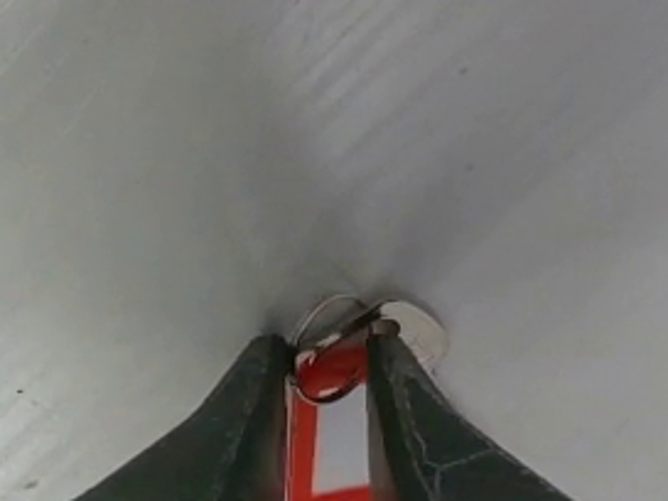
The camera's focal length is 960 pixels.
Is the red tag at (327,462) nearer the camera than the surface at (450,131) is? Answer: no
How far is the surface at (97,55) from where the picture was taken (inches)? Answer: 4.4 in
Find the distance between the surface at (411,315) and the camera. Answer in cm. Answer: 15.3 cm
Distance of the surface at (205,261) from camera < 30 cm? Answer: yes
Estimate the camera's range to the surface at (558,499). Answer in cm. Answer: 8.5 cm
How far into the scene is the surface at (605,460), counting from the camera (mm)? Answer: 197 mm
